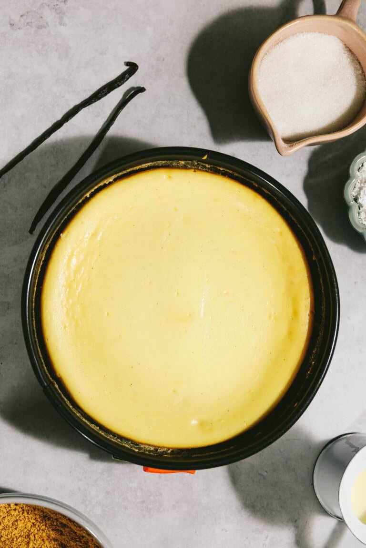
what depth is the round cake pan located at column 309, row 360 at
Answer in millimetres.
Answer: 527 mm.
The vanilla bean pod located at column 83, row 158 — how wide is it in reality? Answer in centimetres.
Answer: 0.6 cm.
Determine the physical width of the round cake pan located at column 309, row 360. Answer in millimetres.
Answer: 242 mm.
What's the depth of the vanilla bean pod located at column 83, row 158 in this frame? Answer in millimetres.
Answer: 551 mm.
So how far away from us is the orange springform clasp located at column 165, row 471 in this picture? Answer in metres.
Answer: 0.522 m.
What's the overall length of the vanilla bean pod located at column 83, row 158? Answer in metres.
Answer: 0.148 m.
